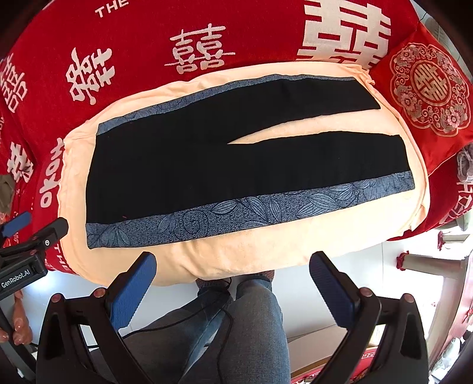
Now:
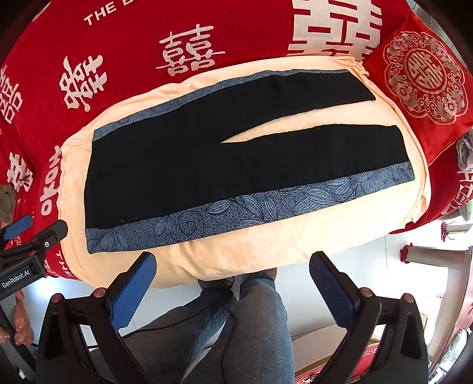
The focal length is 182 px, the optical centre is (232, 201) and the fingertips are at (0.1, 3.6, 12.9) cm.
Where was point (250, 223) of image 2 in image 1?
[254, 224]
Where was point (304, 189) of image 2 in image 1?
[308, 193]
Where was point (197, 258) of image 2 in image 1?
[200, 257]
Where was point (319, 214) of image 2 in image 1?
[321, 219]
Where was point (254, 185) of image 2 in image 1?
[260, 188]
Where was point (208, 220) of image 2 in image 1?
[212, 220]
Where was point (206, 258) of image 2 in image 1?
[209, 257]
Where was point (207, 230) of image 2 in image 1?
[212, 230]
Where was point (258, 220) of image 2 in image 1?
[262, 222]
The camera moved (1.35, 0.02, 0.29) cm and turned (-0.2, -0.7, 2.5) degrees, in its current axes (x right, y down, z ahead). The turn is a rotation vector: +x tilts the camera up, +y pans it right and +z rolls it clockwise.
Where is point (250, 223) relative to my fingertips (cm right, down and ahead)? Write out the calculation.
Same point in image 1: (254, 224)
Lens distortion: small
Without the rotation = (254, 224) rotated by (0.2, 0.7, -2.5) degrees = (257, 222)
Parallax in x = 257 - 250 = 7 px, too small to triangulate
Estimated depth ≈ 31.7 cm
Right of the camera = (x - centre x) * depth / focal length = (250 - 232) * 31.7 / 182 = 3.1 cm
Down from the camera = (y - centre y) * depth / focal length = (223 - 201) * 31.7 / 182 = 3.8 cm
From the fingertips = (right, down, depth) - fingertips = (3.1, 3.8, 31.7) - (0.1, 3.6, 12.9) = (3.0, 0.2, 18.8) cm
Between the fingers? no
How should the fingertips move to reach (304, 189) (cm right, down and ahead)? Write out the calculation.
Same point in image 1: (308, 193)
Lens distortion: small
Without the rotation = (308, 193) rotated by (0.2, 0.7, -2.5) degrees = (310, 189)
Parallax in x = 310 - 304 = 6 px, too small to triangulate
Estimated depth ≈ 30.2 cm
Right of the camera ≈ 12.6 cm
Down from the camera ≈ -2.1 cm
From the fingertips = (right, down, depth) - fingertips = (12.6, -2.1, 30.2) - (0.1, 3.6, 12.9) = (12.5, -5.7, 17.3) cm
Between the fingers? no
